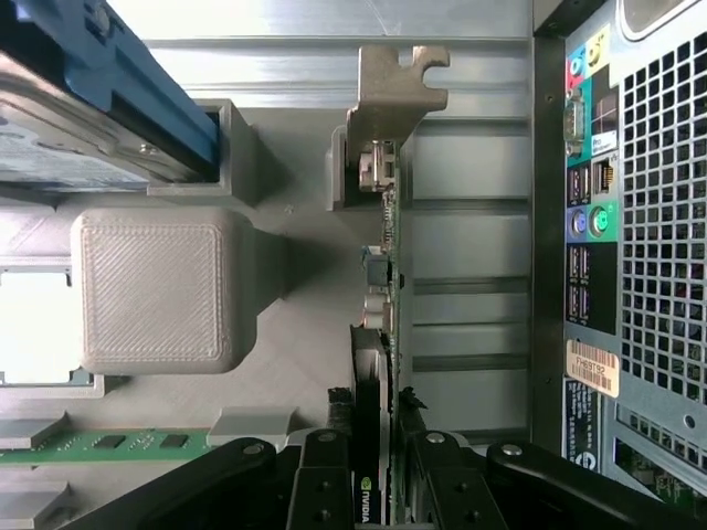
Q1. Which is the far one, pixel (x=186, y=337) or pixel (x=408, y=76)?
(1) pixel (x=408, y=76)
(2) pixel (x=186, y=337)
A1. 1

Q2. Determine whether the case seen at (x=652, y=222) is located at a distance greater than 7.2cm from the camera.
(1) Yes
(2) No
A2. 1

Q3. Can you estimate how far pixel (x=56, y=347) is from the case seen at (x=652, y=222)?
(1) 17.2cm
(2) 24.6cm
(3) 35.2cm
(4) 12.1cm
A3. 2

